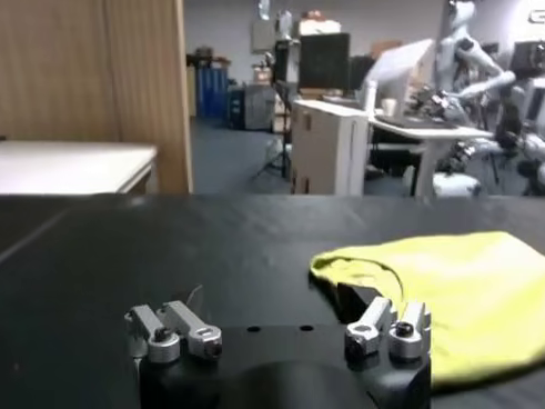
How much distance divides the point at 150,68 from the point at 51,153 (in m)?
0.437

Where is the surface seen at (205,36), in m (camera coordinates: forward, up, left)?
(6.090, 2.822, 1.125)

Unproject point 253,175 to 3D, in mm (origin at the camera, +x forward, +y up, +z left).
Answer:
(3818, 306, 201)

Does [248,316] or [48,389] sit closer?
[48,389]

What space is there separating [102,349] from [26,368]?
6.6 centimetres

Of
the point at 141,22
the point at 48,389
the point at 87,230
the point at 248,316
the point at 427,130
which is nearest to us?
the point at 48,389

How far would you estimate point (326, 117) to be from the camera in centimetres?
142.7

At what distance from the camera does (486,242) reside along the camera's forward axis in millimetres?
505

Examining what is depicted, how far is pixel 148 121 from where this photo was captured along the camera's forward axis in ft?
4.257

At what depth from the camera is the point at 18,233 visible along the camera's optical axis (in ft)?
1.957

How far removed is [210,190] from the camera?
333.6 cm

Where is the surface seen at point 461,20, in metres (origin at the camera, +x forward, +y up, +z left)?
(2.742, 1.359, -1.395)

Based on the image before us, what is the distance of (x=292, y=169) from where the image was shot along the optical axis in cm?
205.1

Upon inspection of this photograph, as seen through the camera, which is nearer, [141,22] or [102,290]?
[102,290]

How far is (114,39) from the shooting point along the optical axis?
129.7 cm

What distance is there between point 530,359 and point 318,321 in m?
0.191

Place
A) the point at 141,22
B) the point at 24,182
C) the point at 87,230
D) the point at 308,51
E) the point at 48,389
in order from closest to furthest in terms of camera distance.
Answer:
the point at 48,389, the point at 87,230, the point at 24,182, the point at 141,22, the point at 308,51

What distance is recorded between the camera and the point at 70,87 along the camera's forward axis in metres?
1.352

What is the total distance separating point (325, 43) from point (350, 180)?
47.73 inches

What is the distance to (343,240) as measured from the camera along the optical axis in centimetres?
57.0

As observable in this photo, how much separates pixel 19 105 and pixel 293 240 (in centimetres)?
131.9

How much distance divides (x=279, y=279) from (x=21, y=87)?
1.372m

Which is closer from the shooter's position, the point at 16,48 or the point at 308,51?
the point at 16,48
